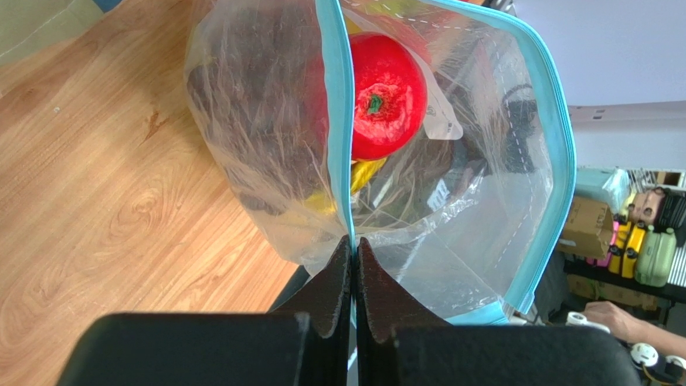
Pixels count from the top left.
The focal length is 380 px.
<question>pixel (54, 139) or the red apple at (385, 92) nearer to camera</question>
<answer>The red apple at (385, 92)</answer>
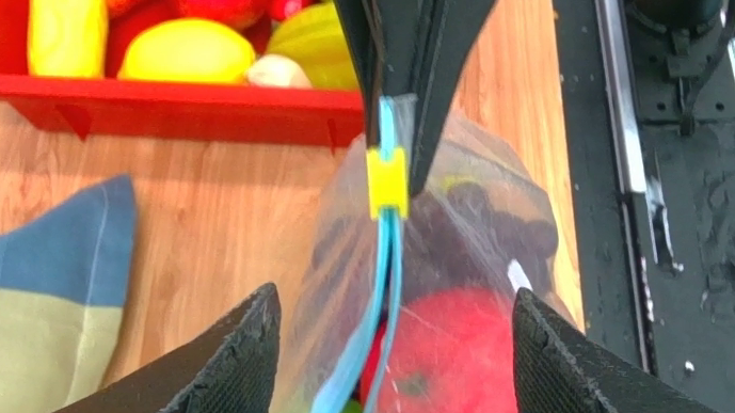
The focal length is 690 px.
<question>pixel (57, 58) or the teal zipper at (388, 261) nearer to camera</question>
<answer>The teal zipper at (388, 261)</answer>
